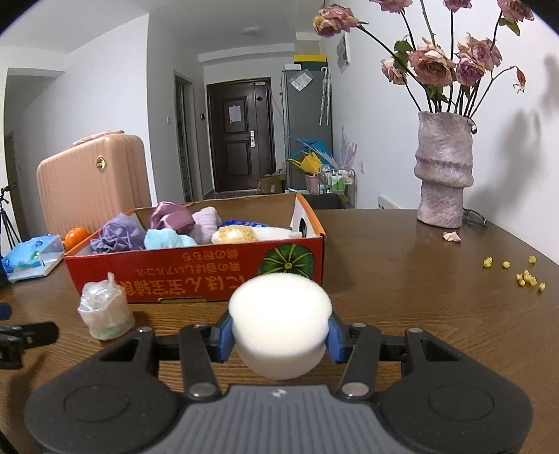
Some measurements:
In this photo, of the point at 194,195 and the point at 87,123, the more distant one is the point at 194,195.
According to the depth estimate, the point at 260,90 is 13.1ft from the camera.
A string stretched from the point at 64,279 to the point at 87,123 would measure 10.1ft.
